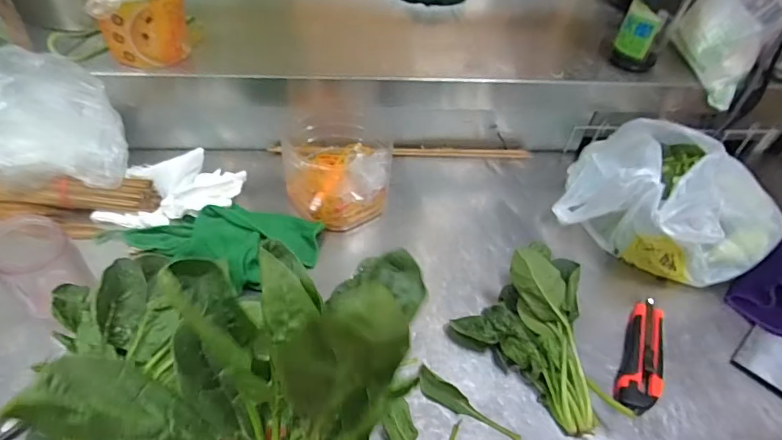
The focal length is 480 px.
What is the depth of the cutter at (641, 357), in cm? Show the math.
Opposite edges: (653, 299), (630, 410)
Actual size parallel to the image plane ≈ 12.9 cm
Size in pixels = sqrt((653 - 630)^2 + (410 - 299)^2) = 113 px
Distance = focal length * actual size / size in pixels = 480 * 12.9 / 113 = 54.8 cm
